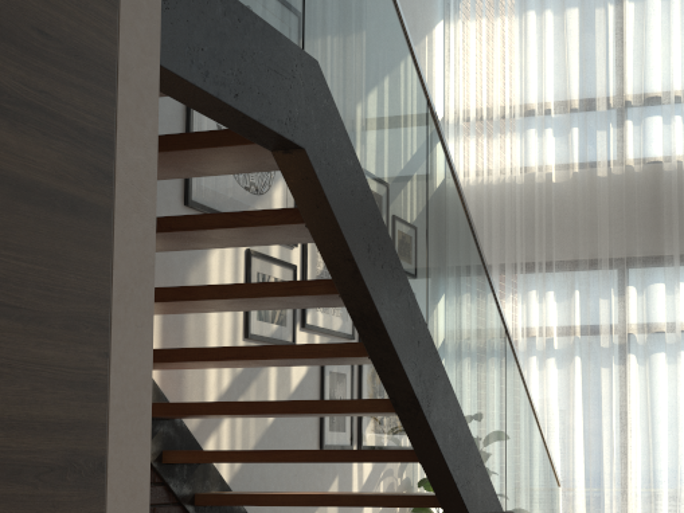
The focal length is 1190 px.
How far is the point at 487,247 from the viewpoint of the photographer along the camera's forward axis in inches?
309

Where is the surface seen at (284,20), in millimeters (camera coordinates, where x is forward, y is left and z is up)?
(3259, 149, 624)

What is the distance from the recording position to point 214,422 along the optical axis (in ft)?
16.8

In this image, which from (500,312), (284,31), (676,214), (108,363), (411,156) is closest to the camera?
(108,363)

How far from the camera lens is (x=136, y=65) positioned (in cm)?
220

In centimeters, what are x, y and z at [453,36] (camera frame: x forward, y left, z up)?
(821, -77, 149)

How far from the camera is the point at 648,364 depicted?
7407mm

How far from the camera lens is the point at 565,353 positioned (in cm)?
754

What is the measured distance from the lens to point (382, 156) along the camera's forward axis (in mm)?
3884

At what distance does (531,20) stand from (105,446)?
21.7 ft

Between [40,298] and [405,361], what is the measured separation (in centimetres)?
207

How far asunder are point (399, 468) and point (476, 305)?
2616 mm

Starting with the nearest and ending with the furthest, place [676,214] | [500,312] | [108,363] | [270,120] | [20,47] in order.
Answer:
[20,47] < [108,363] < [270,120] < [500,312] < [676,214]

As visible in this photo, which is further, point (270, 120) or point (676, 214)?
point (676, 214)

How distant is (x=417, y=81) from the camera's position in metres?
4.25

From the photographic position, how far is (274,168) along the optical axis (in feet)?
11.8

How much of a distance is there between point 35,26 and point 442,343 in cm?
264

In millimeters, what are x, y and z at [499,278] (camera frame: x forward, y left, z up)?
(7790, -1033, -144)

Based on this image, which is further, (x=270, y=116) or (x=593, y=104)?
(x=593, y=104)

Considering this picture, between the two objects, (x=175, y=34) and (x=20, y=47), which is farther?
(x=175, y=34)

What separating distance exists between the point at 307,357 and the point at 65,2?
213 cm

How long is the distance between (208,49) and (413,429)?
1.76 m

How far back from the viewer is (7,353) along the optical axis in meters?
1.82
